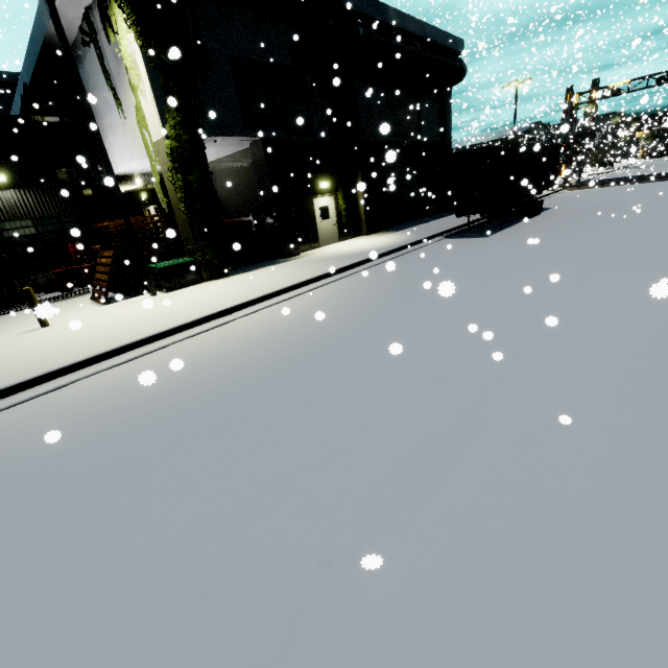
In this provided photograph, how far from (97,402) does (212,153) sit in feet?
45.5

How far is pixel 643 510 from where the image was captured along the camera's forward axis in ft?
8.55

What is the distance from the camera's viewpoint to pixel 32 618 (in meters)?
2.50

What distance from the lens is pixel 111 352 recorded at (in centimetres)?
713

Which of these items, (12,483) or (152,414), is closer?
(12,483)

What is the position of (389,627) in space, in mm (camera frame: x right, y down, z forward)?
(358, 1883, 2141)

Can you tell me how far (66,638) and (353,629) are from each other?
79.8 inches

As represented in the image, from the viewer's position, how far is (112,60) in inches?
492

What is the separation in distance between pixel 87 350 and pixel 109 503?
512 centimetres

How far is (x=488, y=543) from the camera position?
8.33ft

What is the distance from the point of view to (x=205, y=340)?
7594 mm

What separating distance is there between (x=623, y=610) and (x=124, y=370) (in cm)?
760

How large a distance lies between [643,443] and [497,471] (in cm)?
146

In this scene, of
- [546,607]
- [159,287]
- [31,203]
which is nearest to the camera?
[546,607]

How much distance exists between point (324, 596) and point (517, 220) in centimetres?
2061

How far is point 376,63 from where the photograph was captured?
18156mm

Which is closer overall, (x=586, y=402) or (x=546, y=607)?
(x=546, y=607)

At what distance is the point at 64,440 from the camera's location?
15.2ft

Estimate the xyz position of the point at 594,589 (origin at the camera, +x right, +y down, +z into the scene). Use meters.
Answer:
(1.70, 1.66, 2.18)

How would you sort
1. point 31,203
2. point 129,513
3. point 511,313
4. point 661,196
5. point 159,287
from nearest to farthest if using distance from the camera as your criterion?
point 129,513 < point 511,313 < point 159,287 < point 31,203 < point 661,196

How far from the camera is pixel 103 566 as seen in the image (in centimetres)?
281

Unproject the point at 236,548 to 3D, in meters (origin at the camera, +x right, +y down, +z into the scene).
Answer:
(-0.82, 1.79, 2.79)

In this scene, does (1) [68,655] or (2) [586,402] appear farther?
(2) [586,402]
